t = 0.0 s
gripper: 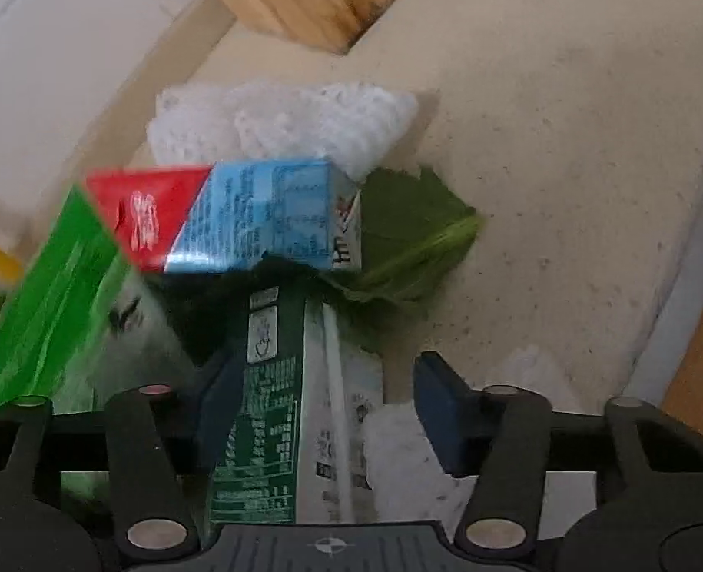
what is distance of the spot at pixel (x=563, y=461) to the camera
8.8 cm
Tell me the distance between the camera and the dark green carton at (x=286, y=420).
17.3 cm
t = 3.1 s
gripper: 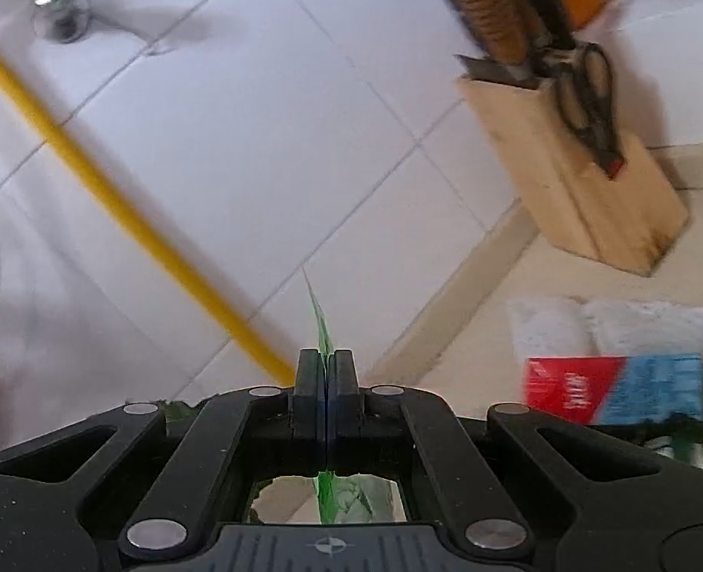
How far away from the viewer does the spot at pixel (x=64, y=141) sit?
43.1 cm
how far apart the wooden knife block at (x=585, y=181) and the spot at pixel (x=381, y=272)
22.7 cm
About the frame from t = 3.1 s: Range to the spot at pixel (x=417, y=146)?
57.6 cm
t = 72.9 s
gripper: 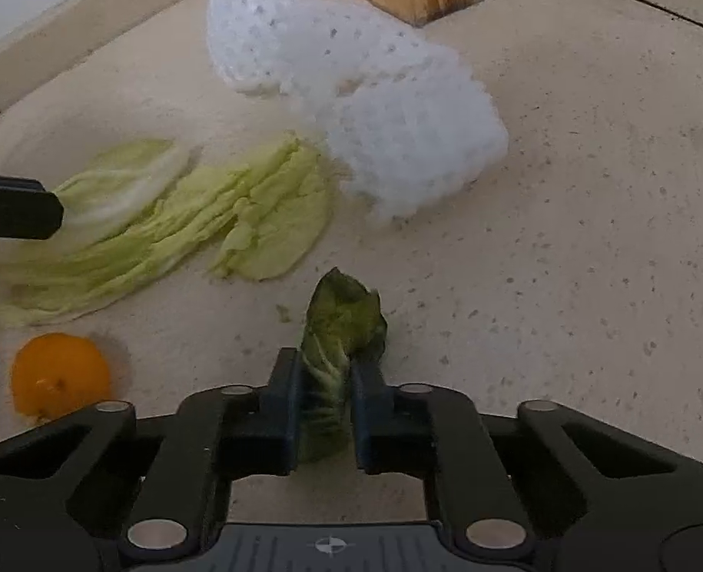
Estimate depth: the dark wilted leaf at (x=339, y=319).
15.2 cm
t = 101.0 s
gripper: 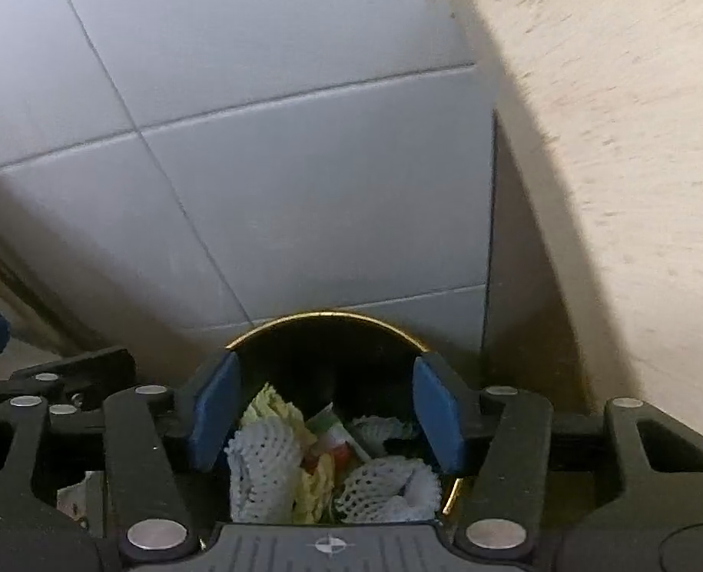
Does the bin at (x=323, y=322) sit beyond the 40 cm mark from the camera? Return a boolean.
true
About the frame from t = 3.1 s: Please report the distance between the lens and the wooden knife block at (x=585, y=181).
43.0 cm
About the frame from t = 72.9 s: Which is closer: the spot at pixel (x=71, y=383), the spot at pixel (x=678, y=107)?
the spot at pixel (x=71, y=383)
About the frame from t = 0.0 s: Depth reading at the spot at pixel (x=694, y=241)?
17.3 cm
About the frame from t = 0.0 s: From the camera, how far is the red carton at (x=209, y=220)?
20.1 cm
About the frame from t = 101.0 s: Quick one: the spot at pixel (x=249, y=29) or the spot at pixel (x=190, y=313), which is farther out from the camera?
the spot at pixel (x=190, y=313)
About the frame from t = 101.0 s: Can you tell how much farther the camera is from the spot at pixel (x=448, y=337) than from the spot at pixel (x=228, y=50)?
30.4 cm
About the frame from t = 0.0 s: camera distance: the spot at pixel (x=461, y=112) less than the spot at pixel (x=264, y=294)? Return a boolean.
false
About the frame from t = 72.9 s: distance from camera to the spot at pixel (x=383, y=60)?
21.8 cm
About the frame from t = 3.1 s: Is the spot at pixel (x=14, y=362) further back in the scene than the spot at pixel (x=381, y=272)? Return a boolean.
false
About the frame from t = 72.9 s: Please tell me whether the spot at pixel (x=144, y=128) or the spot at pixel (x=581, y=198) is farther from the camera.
the spot at pixel (x=144, y=128)
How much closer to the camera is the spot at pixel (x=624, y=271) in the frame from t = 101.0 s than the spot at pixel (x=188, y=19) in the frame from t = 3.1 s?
31.8 cm
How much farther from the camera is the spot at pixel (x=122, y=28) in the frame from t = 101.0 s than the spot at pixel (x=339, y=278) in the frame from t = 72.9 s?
11.3 cm
